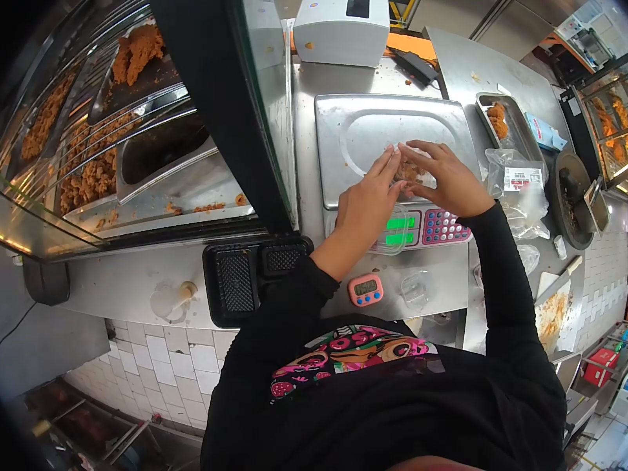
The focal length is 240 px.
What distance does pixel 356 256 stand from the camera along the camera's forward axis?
12.36 inches

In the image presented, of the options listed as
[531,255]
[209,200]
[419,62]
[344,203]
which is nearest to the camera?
[344,203]

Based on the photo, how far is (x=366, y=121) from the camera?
409 mm

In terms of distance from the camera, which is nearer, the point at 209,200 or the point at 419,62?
the point at 209,200

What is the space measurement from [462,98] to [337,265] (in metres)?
0.62

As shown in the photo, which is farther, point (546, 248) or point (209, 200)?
point (546, 248)

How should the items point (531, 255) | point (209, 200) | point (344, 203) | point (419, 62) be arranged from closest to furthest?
point (344, 203) < point (209, 200) < point (531, 255) < point (419, 62)

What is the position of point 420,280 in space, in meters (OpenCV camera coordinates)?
(0.234, 0.099, 0.493)

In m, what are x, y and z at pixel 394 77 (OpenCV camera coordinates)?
(0.203, -0.422, 0.515)

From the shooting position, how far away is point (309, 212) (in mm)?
610

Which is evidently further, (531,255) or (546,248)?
(546,248)

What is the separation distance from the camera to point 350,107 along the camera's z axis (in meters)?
0.41

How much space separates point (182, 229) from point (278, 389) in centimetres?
29.6

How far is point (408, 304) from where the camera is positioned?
1.603ft

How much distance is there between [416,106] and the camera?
408mm

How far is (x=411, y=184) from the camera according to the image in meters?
0.35

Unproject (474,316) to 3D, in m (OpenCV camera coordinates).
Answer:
(0.403, 0.203, 0.487)

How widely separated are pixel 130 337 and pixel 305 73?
1791 millimetres

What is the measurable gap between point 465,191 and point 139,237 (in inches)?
21.02

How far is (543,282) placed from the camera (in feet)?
1.55

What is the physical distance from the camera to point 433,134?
401mm

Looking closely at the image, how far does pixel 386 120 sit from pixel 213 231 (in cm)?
36.4

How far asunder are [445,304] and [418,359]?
0.33 m
